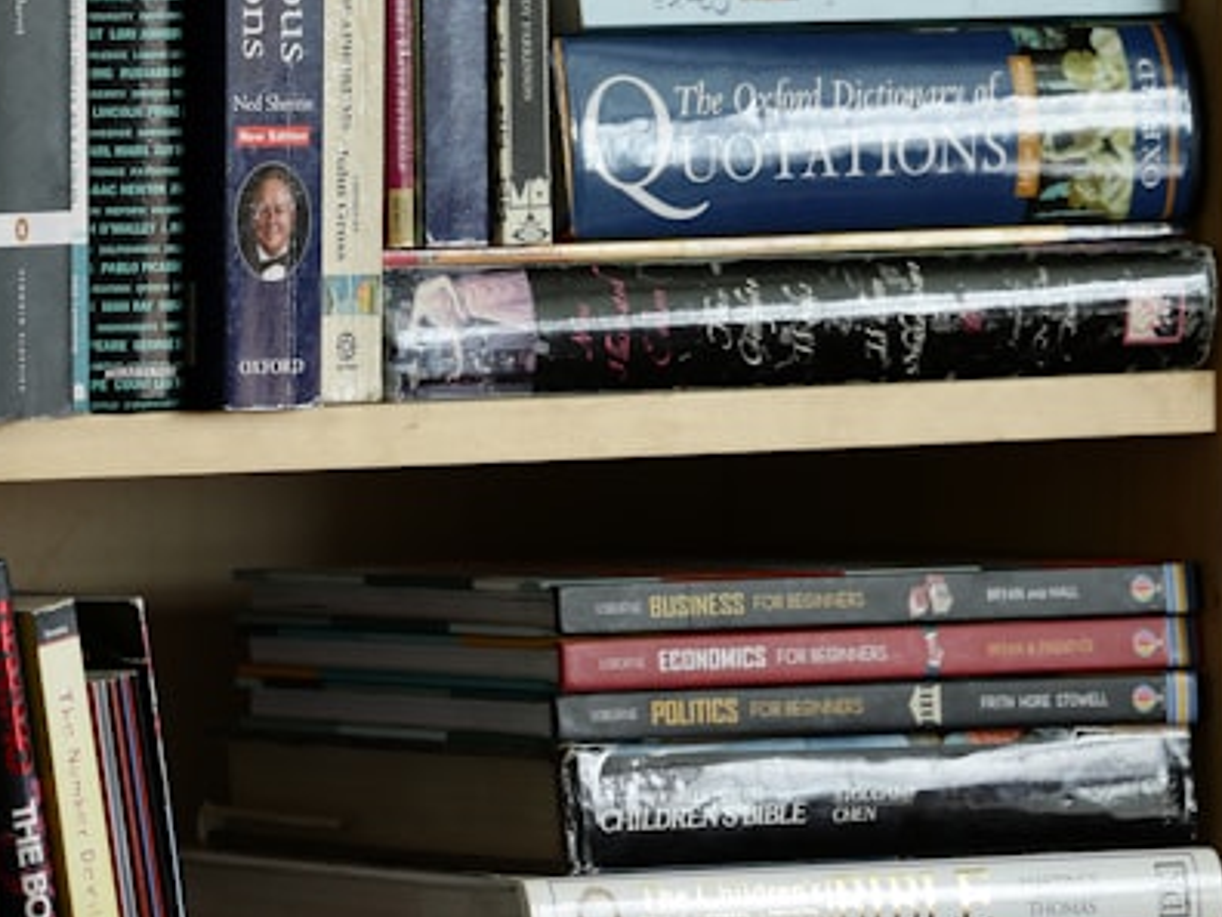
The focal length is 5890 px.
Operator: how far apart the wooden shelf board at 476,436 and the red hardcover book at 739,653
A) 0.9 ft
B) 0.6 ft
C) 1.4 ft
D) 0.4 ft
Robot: D)
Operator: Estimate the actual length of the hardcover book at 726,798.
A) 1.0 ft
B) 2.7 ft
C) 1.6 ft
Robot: A)
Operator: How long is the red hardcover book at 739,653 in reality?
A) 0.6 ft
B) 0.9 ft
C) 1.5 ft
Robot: B)
